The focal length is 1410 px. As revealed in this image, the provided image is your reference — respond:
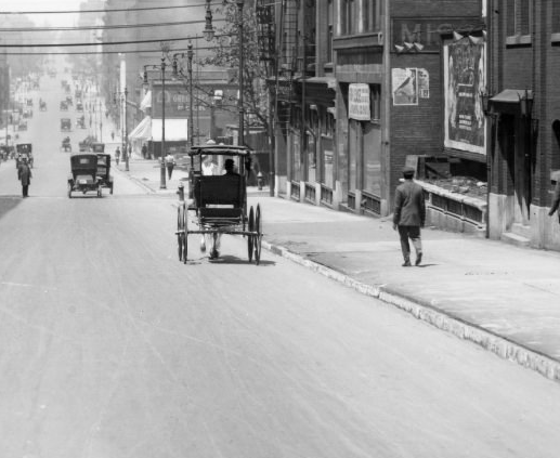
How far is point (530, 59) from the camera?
30.2 meters

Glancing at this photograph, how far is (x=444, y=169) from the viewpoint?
41706 millimetres

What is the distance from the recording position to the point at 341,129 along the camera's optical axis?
5081 centimetres

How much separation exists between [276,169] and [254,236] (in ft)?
137

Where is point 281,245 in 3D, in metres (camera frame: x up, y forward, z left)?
(-0.36, 30.94, -0.02)

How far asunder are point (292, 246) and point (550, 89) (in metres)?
6.51

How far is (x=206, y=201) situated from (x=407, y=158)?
1524 centimetres

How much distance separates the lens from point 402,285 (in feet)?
71.3

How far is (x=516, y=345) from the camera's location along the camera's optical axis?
15004 mm

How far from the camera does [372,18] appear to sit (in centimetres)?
4545

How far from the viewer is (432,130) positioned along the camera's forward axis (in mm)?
41966

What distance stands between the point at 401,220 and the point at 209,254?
566 cm

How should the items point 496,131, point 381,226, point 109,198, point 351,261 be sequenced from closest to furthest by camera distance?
point 351,261, point 496,131, point 381,226, point 109,198

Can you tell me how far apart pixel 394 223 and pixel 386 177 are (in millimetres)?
18163

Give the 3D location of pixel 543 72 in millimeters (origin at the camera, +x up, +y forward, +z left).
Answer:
(3277, 29119, -5494)

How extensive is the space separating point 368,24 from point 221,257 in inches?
760

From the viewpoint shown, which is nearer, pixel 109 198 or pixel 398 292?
pixel 398 292

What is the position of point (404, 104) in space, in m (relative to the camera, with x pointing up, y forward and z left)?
(3.71, 41.75, -3.71)

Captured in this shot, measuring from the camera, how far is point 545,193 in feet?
95.9

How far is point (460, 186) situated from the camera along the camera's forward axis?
126 ft

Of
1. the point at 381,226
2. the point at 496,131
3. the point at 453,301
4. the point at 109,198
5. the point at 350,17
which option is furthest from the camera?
the point at 109,198

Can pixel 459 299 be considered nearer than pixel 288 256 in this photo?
Yes
